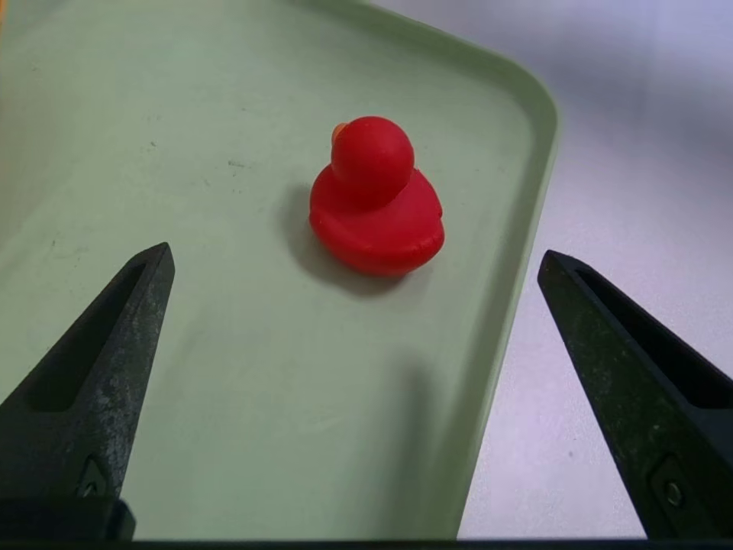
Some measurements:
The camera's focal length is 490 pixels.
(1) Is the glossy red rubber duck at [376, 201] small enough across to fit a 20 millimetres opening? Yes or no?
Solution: no
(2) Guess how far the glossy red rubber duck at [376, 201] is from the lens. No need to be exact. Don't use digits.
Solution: one hundred fifty-eight millimetres
